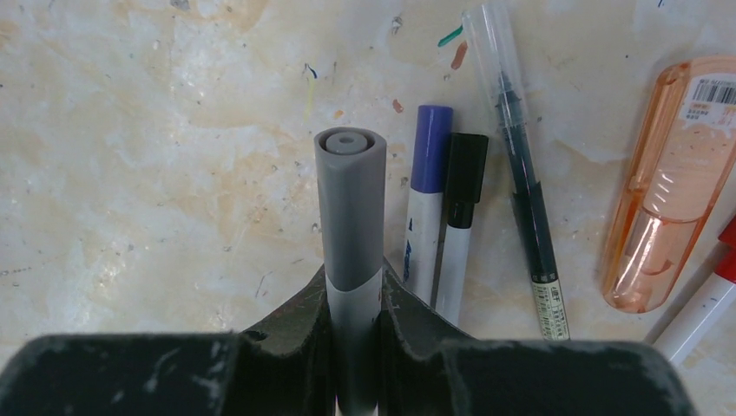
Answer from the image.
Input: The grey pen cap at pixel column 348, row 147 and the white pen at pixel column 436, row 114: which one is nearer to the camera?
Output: grey pen cap
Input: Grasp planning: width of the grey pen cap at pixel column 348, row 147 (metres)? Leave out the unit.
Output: 0.015
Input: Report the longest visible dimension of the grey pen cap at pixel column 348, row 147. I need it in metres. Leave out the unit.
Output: 0.041
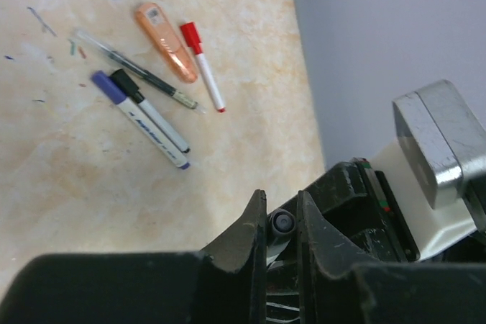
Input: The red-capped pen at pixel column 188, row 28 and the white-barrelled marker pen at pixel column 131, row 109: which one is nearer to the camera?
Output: white-barrelled marker pen
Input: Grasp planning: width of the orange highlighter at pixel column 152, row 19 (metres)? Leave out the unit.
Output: 0.024
